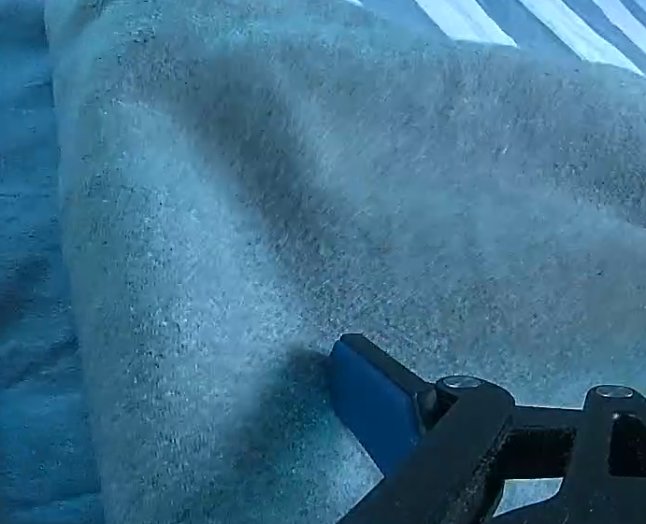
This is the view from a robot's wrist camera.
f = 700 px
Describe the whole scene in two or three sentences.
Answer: A dark gripper reaches in from the lower right over a large, fuzzy, greyish piece of fabric with soft folds. A smoother blue cloth lies along the left side, and some striped material shows at the top right. The whole picture has a cool blue tint.
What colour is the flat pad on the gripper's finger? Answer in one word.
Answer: Blue
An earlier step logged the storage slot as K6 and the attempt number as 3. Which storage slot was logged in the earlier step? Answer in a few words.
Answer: Slot K6
Say how far the spot at (145, 189) is from the spot at (94, 29). I need it in mm. Spell it out.
Answer: Sixty-four millimetres
Estimate the distance that separates the spot at (214, 239) and the spot @ (340, 187). I need it in mm. Spell it out.
Answer: Thirty-nine millimetres
What's the distance from my viewpoint to the spot at (214, 239) (mm)? Spell it out.
Answer: One hundred fifty-three millimetres
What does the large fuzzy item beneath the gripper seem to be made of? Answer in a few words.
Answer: Soft, fleecy fabric
For this image, is the spot @ (340, 187) less than 80 millimetres away from the camera? Yes or no?
Answer: No
